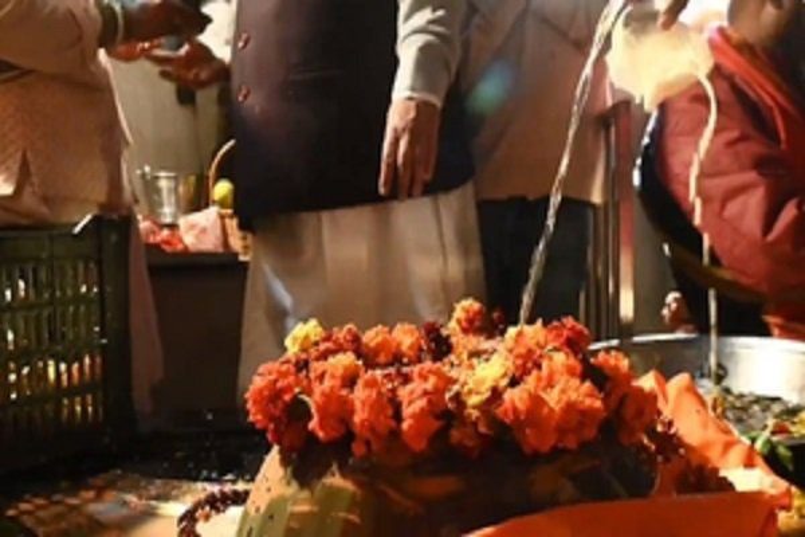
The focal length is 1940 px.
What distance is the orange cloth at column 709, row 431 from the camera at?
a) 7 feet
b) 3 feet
a
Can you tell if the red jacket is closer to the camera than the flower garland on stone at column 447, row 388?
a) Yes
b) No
b
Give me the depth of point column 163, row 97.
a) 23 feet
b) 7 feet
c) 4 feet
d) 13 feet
d
